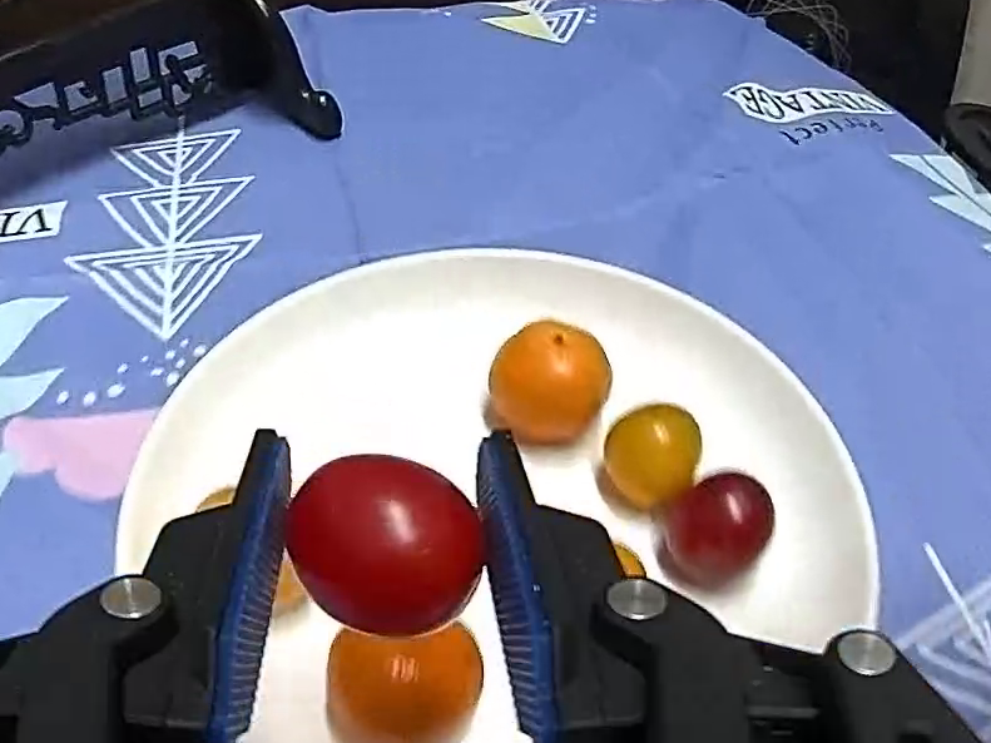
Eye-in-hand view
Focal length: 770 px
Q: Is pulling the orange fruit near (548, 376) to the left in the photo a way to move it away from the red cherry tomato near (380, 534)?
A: no
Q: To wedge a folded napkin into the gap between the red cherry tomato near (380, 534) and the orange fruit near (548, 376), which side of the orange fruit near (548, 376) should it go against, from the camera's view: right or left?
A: left
